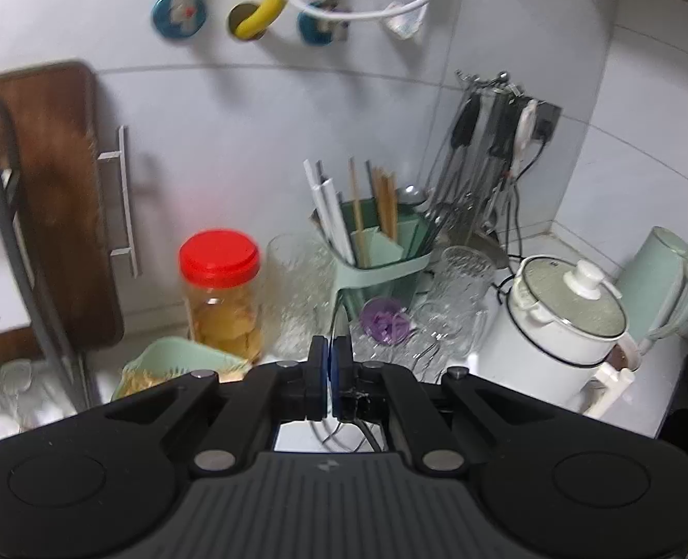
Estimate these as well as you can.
camera to the spot at (141, 163) distance pls
Roughly is fine.

Approximately 15 in.

camera to the spot at (293, 357) distance pls
Roughly is fine.

Approximately 21 in.

camera to the spot at (590, 98) distance pls
Roughly is fine.

Approximately 32 in.

camera to the green utensil holder at (383, 246) distance pls
Roughly is fine.

Approximately 21 in.

camera to the spot at (455, 230) distance pls
Roughly is fine.

Approximately 24 in.

camera to the spot at (491, 147) distance pls
Roughly is fine.

Approximately 20 in.

Where along the depth axis is the spot at (130, 52), counting from the camera? Roughly is fine.

Approximately 11 in.

I need to know: is the spot at (189, 20) over 6 in from the camera? Write 1 for yes and 0 for no.

1

